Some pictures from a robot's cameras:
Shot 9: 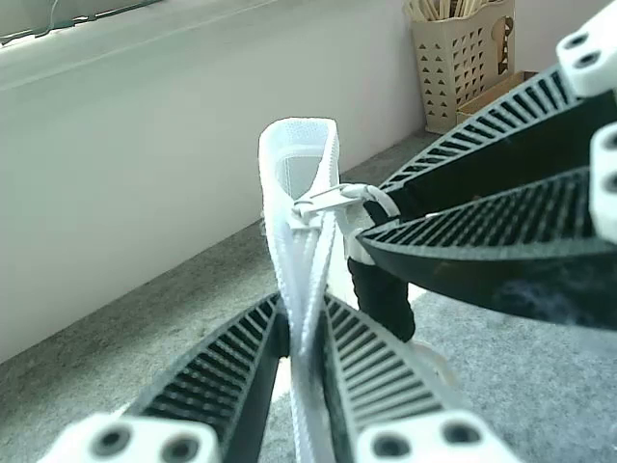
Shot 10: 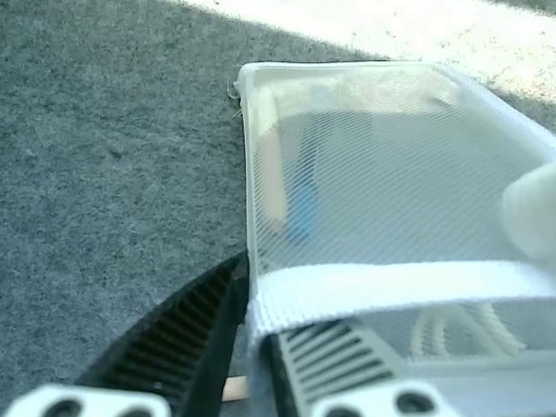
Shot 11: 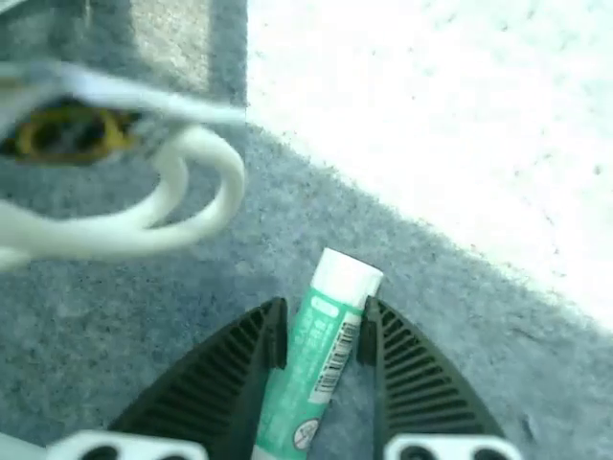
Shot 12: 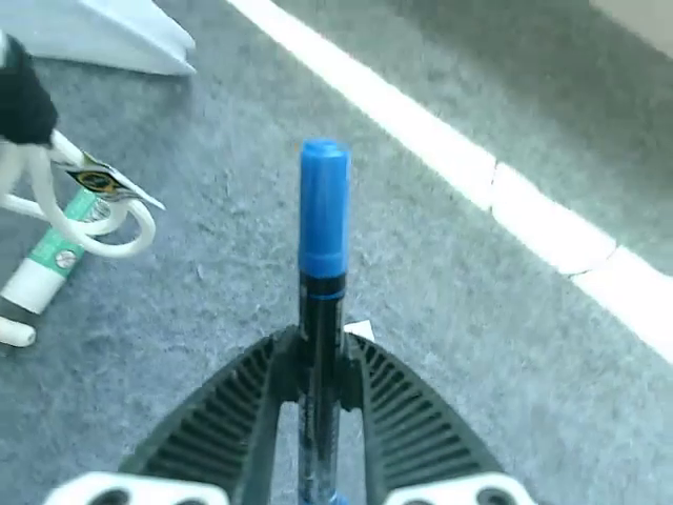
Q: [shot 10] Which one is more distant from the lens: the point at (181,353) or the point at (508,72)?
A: The point at (508,72).
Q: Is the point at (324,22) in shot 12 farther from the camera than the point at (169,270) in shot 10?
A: Yes.
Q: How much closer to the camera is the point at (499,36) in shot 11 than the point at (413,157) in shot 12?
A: 16.7 cm.
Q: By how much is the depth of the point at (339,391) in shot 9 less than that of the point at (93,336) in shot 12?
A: 14.8 cm.
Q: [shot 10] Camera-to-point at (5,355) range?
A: 26.0 cm.
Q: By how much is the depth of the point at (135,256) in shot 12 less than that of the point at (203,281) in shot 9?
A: 22.6 cm.
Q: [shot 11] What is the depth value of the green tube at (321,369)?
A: 12.9 cm.
